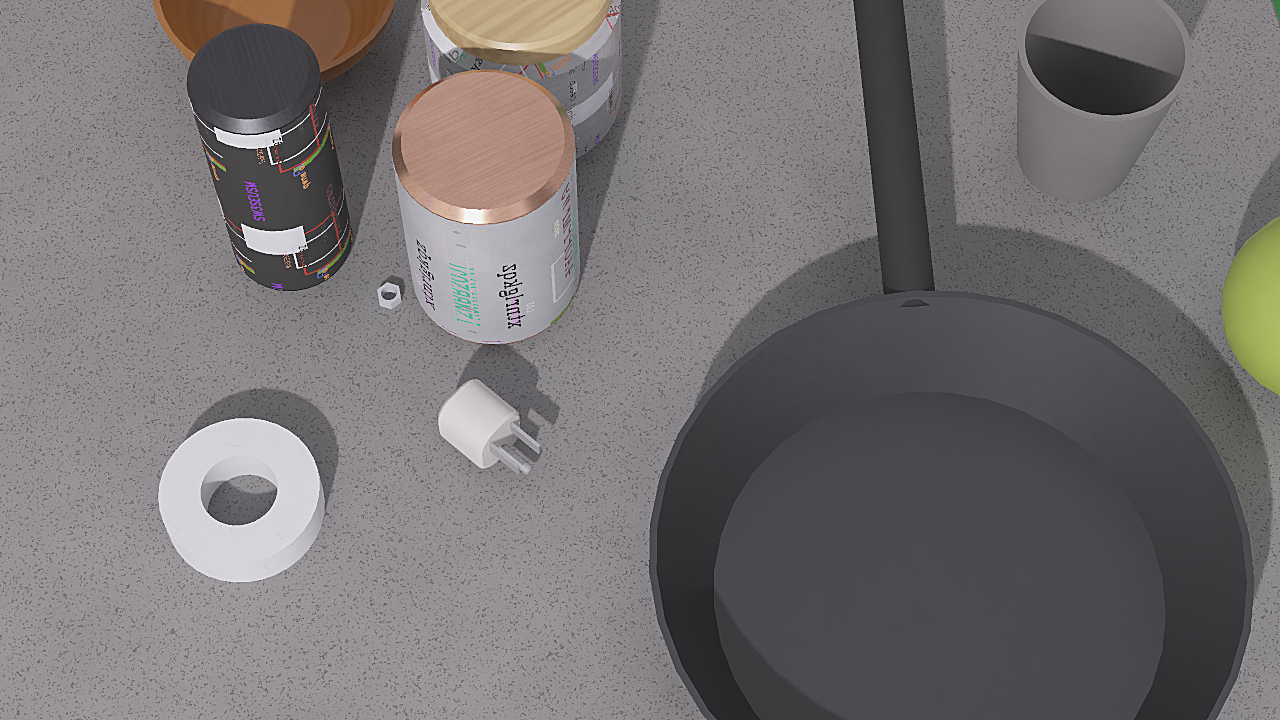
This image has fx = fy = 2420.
Input: How far away does the can at (489, 205) sit from the point where this was shot?
Output: about 37.8 inches
Input: depth of the nut at (386, 289)
Output: about 41.9 inches
Input: dist the cup at (1095, 78) to the can at (489, 205)?
Output: about 11.9 inches
Input: What is the distance between the plug at (484, 427) and the point at (197, 223), measured point to point?
Output: about 7.1 inches
Input: How far apart are the nut at (386, 289) and the point at (568, 142) in real space, point to point?
Output: about 5.3 inches
Input: checking depth order, the point at (363, 65) or the point at (1165, 680) nearer the camera?
Output: the point at (1165, 680)
